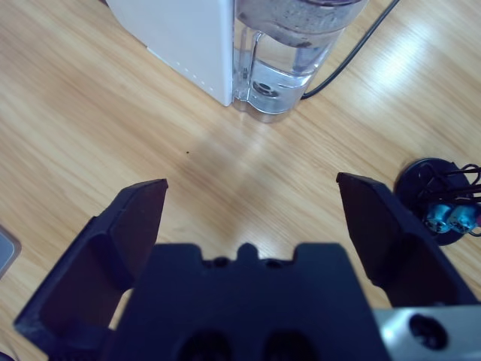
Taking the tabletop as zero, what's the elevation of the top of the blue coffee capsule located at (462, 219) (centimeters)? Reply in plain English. Its top is 7.7 centimeters up.
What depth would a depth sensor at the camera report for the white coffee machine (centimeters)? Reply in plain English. Approximately 17.8 centimeters.
